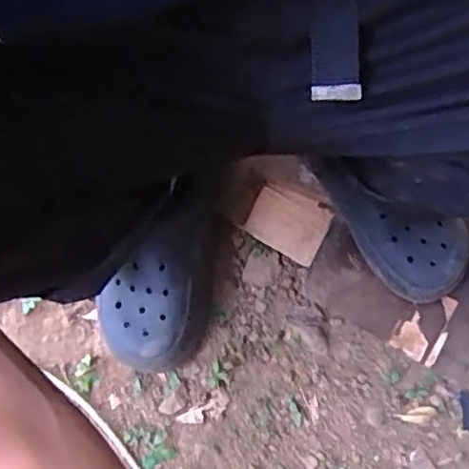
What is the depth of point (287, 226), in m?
0.702
